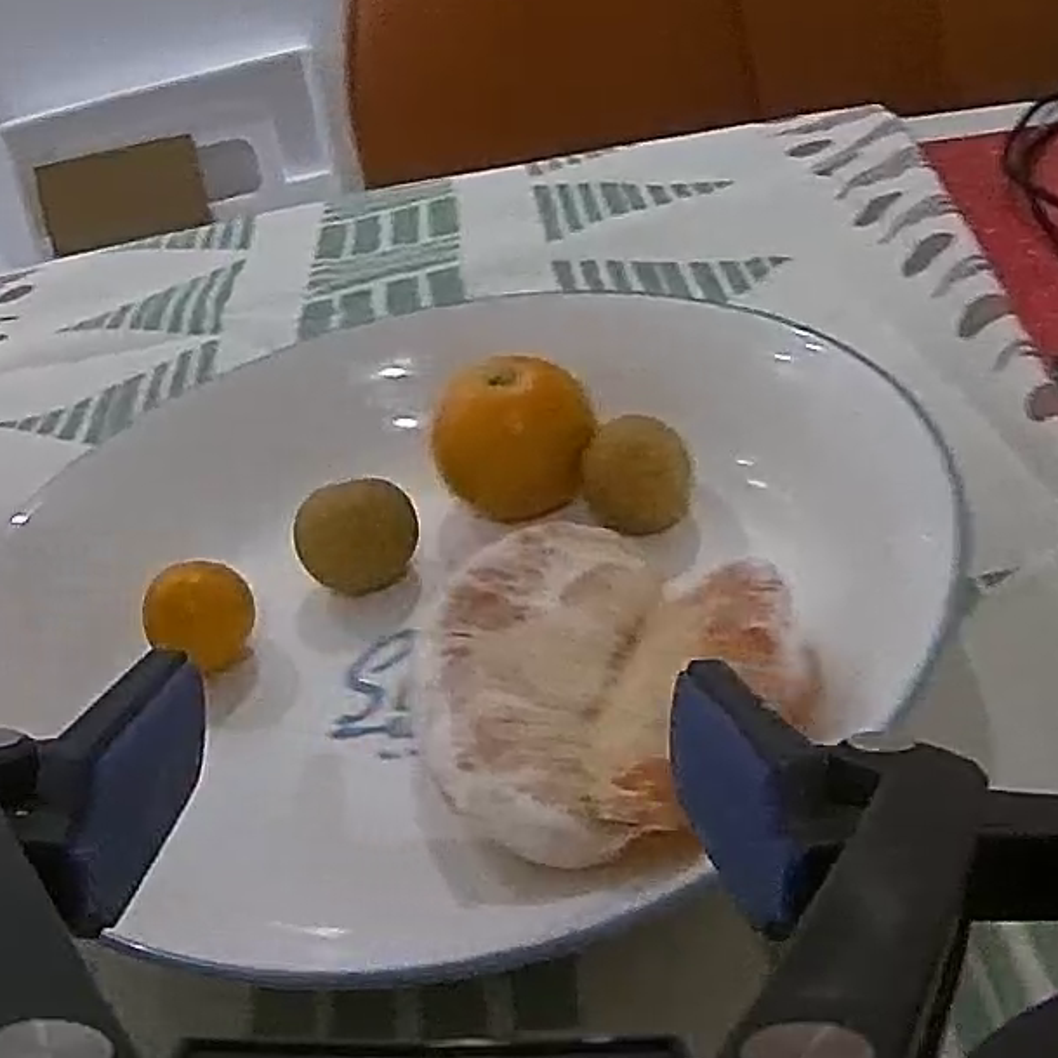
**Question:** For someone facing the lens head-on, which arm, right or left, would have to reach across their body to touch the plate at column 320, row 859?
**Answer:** left

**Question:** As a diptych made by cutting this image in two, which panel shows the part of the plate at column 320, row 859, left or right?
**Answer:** left

